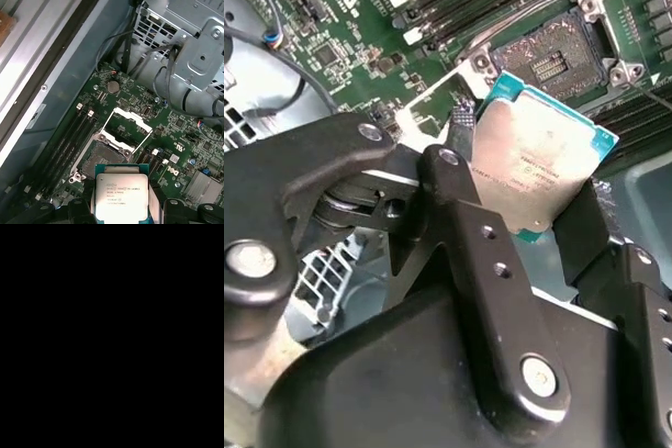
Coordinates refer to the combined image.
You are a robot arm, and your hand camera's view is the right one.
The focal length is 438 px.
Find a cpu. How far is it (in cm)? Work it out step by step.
Pixel: (536, 170)
Opposite edges: (475, 130), (578, 191)
Size in pixels = √((578 - 475)² + (191 - 130)²) = 120 px
Real size ≈ 4.1 cm
Depth = focal length · real size / size in pixels = 438 · 4.1 / 120 = 15.0 cm
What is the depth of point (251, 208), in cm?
6.8
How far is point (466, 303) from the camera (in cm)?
7.3
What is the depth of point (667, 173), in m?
0.291
